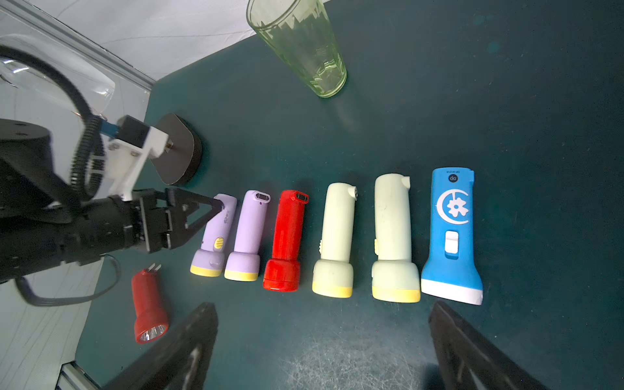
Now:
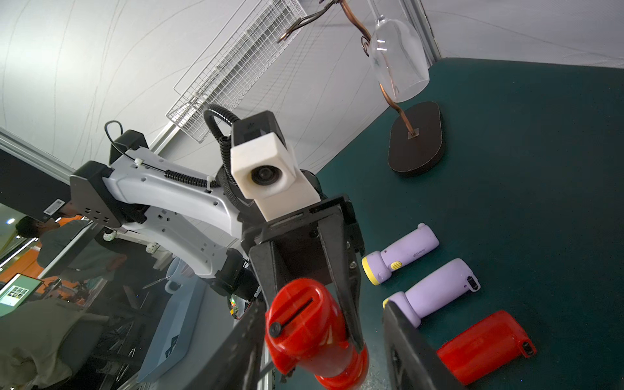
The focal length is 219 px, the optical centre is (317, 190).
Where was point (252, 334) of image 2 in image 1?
on the gripper
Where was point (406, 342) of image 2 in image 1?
on the gripper
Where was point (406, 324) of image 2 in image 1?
on the gripper
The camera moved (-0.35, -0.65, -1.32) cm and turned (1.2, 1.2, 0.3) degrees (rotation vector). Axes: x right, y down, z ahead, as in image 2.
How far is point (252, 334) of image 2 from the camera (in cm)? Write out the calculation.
Match in image 1: it moves with the camera, so can't triangulate
Depth ≈ 8.0 cm
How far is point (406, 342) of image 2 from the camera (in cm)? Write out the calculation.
Match in image 1: it moves with the camera, so can't triangulate
Depth ≈ 7.7 cm
